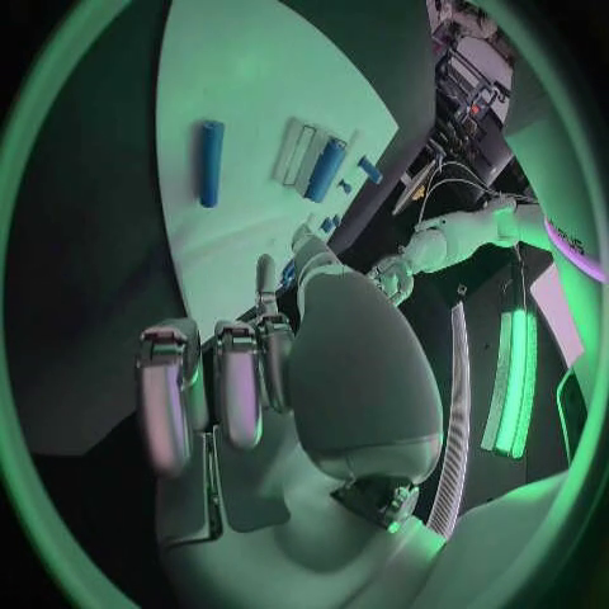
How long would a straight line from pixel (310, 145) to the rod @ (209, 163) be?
3.9 inches.
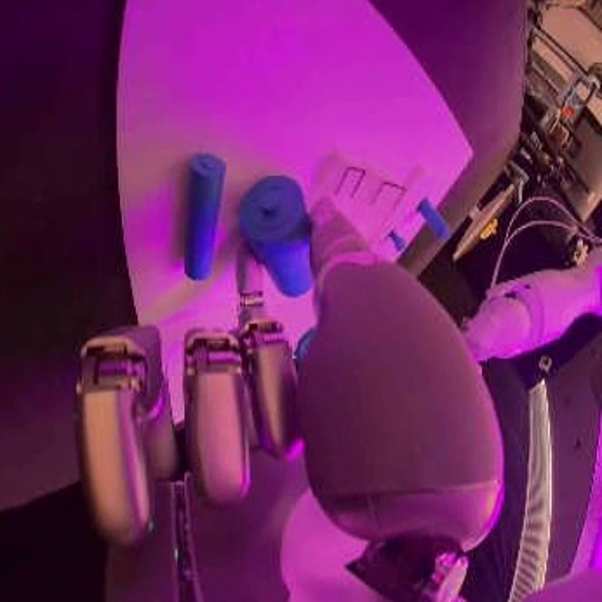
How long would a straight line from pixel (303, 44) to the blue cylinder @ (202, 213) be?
2.7 inches.
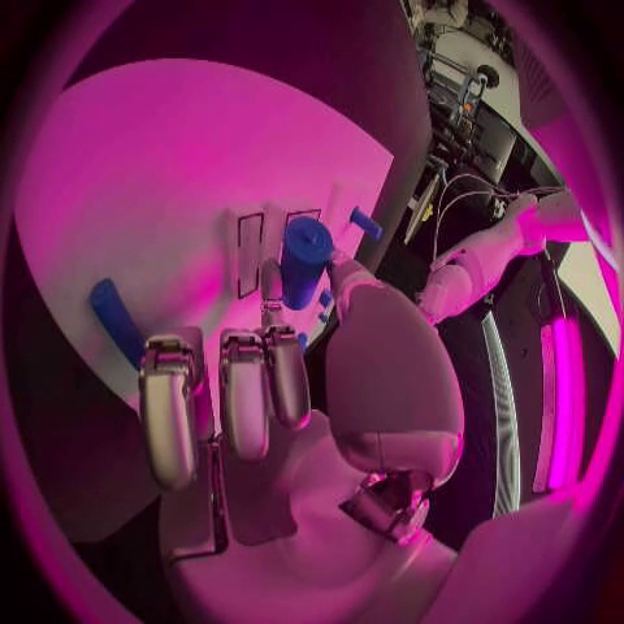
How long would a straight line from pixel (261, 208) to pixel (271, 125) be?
1.7 inches.
